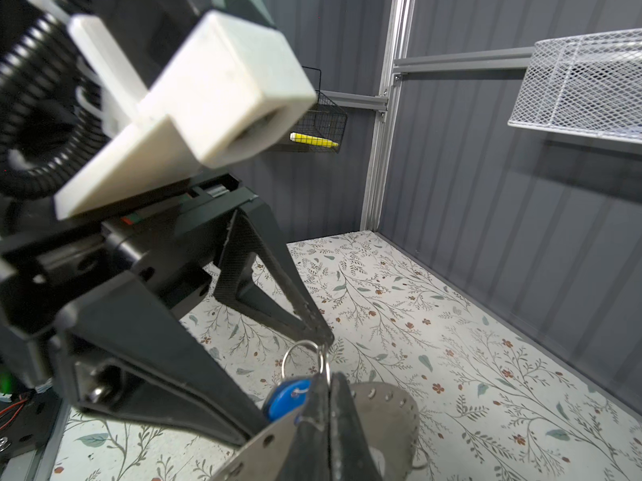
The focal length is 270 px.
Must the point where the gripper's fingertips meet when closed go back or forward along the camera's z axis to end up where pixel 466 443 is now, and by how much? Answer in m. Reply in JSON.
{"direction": "forward", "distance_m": 0.251}

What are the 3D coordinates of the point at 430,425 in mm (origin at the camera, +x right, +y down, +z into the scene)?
(148, 233, 364)

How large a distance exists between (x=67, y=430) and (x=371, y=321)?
44.8 centimetres

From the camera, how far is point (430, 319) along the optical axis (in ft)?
1.788

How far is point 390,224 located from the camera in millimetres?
885

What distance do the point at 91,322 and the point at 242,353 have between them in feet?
1.320

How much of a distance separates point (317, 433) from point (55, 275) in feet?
0.304

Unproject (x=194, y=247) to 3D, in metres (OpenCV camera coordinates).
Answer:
(-0.058, 0.003, 0.126)

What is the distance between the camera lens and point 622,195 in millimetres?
395

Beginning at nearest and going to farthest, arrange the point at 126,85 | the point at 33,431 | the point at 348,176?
the point at 126,85, the point at 33,431, the point at 348,176

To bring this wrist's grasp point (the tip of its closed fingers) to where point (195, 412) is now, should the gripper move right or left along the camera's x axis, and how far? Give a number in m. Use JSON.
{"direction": "left", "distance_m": 0.051}

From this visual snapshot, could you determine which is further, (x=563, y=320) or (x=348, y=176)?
(x=348, y=176)

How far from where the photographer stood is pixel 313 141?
0.581 metres

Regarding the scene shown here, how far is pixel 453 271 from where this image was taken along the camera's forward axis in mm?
689

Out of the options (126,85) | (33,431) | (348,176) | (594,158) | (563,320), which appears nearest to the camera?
(126,85)

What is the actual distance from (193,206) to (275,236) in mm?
41

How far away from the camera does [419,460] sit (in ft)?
1.072

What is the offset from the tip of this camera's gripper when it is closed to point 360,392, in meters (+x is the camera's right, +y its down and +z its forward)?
(0.013, 0.009, 0.014)

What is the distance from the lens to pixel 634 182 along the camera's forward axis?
1.252 feet

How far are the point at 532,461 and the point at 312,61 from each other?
80.6 cm

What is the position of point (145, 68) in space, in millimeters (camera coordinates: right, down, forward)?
(-42, -38, 65)

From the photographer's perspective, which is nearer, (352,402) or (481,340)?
(352,402)

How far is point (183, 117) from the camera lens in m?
0.065

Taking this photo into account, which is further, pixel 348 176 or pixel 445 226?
pixel 348 176

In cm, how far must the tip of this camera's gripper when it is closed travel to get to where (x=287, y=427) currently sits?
2.0

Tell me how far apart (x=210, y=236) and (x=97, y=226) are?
1.67 inches

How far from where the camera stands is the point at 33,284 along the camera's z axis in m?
0.087
